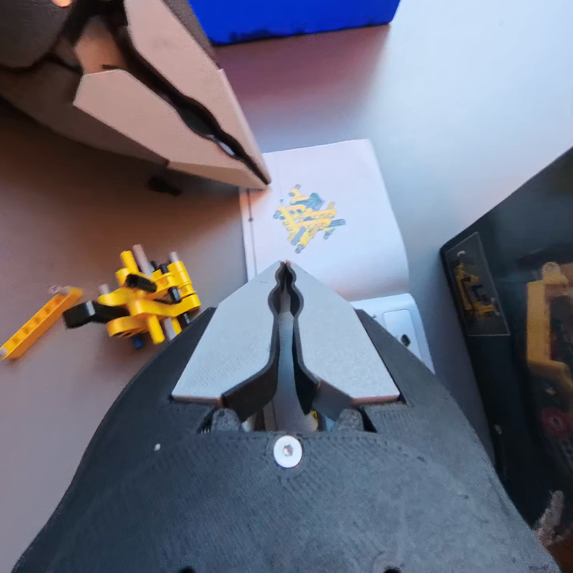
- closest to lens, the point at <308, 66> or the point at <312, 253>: the point at <312, 253>
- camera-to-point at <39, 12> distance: 9.1 centimeters
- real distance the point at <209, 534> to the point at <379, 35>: 31.7 centimeters
